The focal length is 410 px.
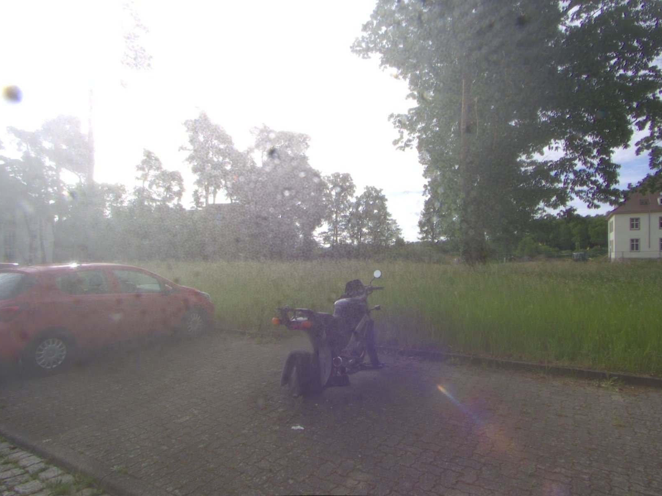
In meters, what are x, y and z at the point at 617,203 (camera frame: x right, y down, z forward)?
(16.75, -2.51, 24.27)

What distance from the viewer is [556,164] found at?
24.9 m

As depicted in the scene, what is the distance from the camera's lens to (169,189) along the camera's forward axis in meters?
72.6

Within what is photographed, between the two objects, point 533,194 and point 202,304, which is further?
point 533,194

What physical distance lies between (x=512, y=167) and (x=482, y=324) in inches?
617

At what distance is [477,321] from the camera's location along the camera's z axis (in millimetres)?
6539

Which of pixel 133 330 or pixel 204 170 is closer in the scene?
pixel 133 330

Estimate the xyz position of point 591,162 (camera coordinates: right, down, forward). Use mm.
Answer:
(15263, -4797, 24340)

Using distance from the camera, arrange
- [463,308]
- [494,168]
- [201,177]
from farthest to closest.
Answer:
[201,177], [494,168], [463,308]

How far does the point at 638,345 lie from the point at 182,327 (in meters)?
6.98

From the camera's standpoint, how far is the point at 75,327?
570cm

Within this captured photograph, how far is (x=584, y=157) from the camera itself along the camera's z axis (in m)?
24.0

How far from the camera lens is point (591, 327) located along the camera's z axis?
590cm

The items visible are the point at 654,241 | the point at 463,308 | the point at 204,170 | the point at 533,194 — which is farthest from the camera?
the point at 654,241

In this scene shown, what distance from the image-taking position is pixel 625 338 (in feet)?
17.7

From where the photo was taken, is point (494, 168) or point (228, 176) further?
point (228, 176)

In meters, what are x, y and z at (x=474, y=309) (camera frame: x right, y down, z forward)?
(2.31, 0.96, 6.60)

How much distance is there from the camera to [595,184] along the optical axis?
2387cm

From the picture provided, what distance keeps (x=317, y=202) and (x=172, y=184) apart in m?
32.9

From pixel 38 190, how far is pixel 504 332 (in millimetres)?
86398

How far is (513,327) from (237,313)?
5297 mm

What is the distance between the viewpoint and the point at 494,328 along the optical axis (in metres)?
6.12

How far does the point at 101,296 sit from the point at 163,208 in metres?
71.5
